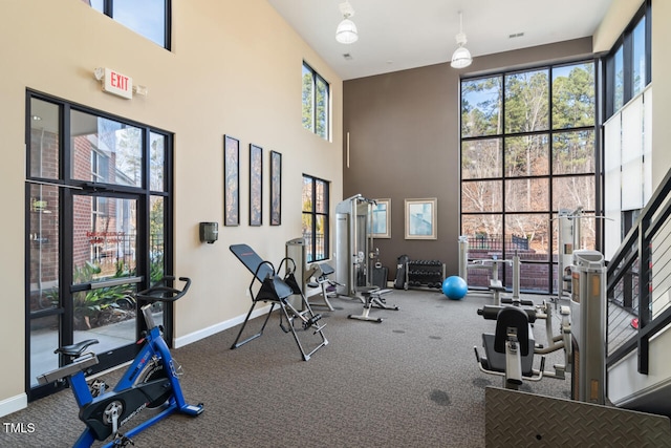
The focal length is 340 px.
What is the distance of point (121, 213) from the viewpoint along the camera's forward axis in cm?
364

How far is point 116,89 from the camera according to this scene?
3363 millimetres

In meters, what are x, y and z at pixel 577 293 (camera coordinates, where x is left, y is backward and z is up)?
(-1.54, -2.14, -0.44)

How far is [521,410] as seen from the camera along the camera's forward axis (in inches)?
77.4

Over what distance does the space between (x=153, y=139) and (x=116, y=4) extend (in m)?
1.38

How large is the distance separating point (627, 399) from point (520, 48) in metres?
7.43

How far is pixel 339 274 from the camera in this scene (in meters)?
6.42

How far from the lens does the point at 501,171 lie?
7672 millimetres

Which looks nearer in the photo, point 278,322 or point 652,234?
point 652,234

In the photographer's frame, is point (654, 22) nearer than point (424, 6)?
Yes

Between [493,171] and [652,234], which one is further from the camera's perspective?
[493,171]

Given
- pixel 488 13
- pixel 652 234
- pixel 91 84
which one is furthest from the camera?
pixel 488 13

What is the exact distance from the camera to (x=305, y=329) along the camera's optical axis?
15.3 ft

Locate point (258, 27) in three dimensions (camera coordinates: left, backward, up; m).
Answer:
(1.27, -5.56, 3.24)

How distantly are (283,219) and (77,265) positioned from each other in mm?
3444

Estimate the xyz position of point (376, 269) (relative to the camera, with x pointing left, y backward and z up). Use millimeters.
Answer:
(-999, -8117, -1087)

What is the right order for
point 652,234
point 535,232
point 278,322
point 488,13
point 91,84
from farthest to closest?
point 535,232, point 488,13, point 278,322, point 91,84, point 652,234

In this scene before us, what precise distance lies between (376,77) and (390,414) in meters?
8.00

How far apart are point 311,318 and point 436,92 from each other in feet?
20.8

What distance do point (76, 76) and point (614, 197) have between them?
8245 millimetres

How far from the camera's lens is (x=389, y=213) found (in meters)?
8.48

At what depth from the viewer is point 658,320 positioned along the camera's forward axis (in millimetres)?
1952

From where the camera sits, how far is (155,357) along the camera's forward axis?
249cm
